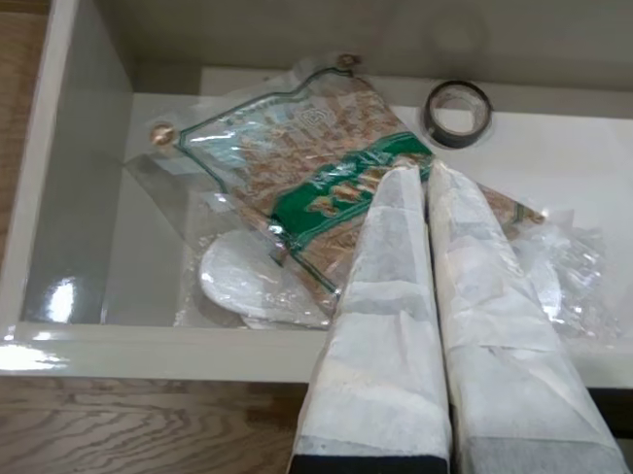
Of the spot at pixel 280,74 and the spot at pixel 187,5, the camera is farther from the spot at pixel 280,74.
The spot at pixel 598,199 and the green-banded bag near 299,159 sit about 12 inches from each other.
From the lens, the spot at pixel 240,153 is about 22 inches away.
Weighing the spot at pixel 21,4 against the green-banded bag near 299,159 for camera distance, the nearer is the green-banded bag near 299,159.
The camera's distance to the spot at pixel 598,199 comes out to 23 inches.
